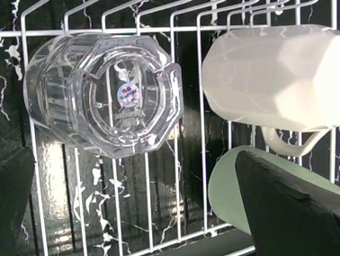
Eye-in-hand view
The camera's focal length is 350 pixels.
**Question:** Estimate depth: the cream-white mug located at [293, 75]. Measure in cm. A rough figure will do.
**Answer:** 23 centimetres

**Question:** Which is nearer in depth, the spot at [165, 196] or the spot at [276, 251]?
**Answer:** the spot at [276, 251]

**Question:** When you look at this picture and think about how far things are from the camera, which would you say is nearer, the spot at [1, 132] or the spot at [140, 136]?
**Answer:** the spot at [140, 136]

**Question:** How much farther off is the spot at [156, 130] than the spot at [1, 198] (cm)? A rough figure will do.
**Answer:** 9 centimetres

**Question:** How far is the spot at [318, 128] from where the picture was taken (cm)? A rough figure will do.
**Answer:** 24 centimetres

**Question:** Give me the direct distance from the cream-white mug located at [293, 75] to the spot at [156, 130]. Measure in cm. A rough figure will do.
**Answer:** 10 centimetres

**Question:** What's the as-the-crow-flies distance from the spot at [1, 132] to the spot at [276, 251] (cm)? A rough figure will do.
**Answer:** 22 centimetres

